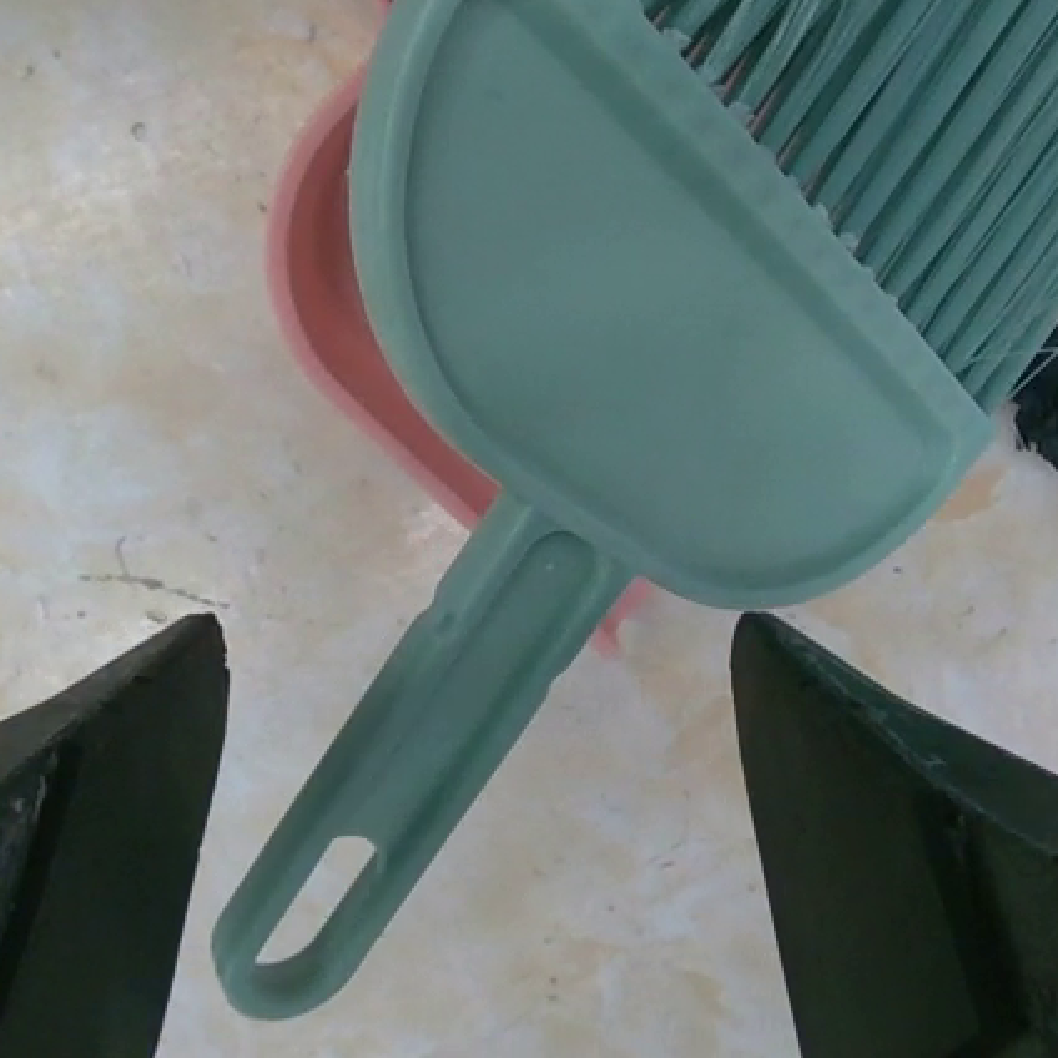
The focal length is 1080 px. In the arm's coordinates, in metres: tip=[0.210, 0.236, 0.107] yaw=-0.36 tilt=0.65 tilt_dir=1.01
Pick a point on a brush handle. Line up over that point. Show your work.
Brush handle: pixel (532, 585)
Where the gripper would land: (478, 635)
Error right in the image ≈ 0.005 m
Error up in the image ≈ 0.013 m
Image right, in the arm's axes = (cos(yaw), sin(yaw)) = (cos(-0.36), sin(-0.36)) = (0.936, -0.352)
Image up, in the arm's axes = (-sin(yaw), cos(yaw)) = (0.352, 0.936)
Move = error right × image right + error up × image up = 0.005 × (0.936, -0.352) + 0.013 × (0.352, 0.936) = (0.009, 0.010) m
Goal = tip + move = (0.210, 0.236) + (0.009, 0.010) = (0.219, 0.246) m
Distance to move = √(0.009² + 0.010²) = 0.013 m
Lined up to begin with (within 0.02 m)? 0.013 < 0.02, so yes
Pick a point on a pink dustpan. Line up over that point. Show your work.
Pink dustpan: pixel (310, 235)
Where the gripper would land: (478, 635)
Error right in the image ≈ -0.022 m
Error up in the image ≈ 0.053 m
Image right, in the arm's axes = (cos(yaw), sin(yaw)) = (cos(-0.36), sin(-0.36)) = (0.936, -0.352)
Image up, in the arm's axes = (-sin(yaw), cos(yaw)) = (0.352, 0.936)
Move = error right × image right + error up × image up = -0.022 × (0.936, -0.352) + 0.053 × (0.352, 0.936) = (-0.002, 0.057) m
Goal = tip + move = (0.210, 0.236) + (-0.002, 0.057) = (0.208, 0.293) m
Distance to move = √((-0.002)² + 0.057²) = 0.057 m
Lined up to begin with (within 0.02 m)? 0.057 ≥ 0.02, so no
